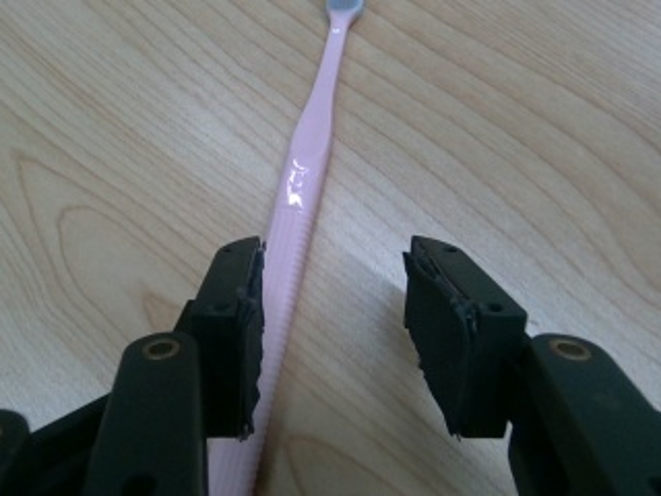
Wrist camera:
Q: in the picture how much farther away the toothbrush near 304,176 is than the spot at 195,387
Measure in inches. Roughly is fine. Number only.
A: 3
Q: Tell me: the spot at 505,193 or the spot at 424,476, which is nearer the camera?
A: spot at 424,476
Q: What's the camera depth reading for the spot at 581,255? Measure in inches. Roughly is fine. Number only.
A: 5
Q: Find the real distance, not the image one, between the spot at 581,255 and the toothbrush near 304,176. Measure in inches. Roughly is fine. Number only.
A: 3
